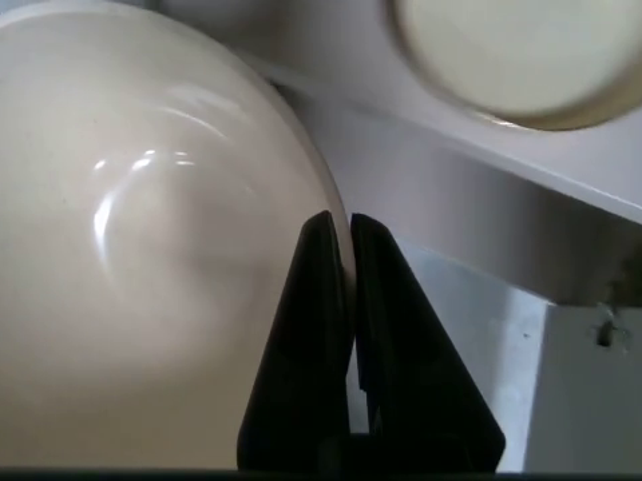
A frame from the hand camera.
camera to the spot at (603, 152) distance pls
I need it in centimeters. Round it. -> About 23 centimeters.
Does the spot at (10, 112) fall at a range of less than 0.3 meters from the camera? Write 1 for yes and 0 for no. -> 1
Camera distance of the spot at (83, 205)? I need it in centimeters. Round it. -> About 18 centimeters.
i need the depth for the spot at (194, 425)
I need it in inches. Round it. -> About 7 inches.
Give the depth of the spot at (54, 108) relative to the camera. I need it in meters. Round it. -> About 0.16 meters.
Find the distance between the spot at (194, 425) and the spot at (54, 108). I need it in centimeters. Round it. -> About 13 centimeters.
